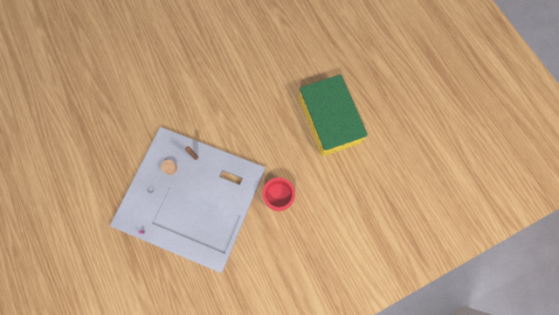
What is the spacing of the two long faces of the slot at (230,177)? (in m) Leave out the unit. 0.01
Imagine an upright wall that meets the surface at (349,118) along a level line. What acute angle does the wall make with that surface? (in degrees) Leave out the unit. 90
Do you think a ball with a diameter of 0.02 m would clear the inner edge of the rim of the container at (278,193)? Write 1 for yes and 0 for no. 1
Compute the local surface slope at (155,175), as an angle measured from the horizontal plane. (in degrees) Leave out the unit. 0
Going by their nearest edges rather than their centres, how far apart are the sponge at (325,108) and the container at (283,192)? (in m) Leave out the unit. 0.06
